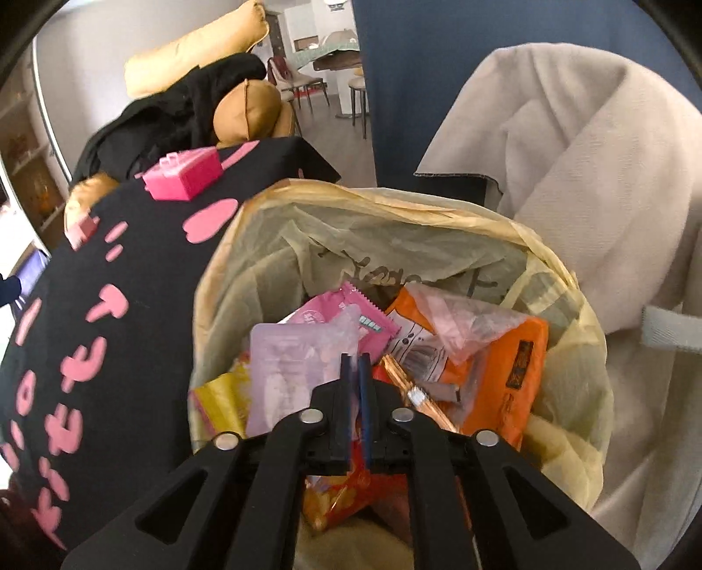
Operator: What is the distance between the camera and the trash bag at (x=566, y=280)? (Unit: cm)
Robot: Around 12.1 centimetres.
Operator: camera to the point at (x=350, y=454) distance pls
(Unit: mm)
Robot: Around 67 millimetres.
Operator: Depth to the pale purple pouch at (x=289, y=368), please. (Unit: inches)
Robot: Around 4.8 inches.
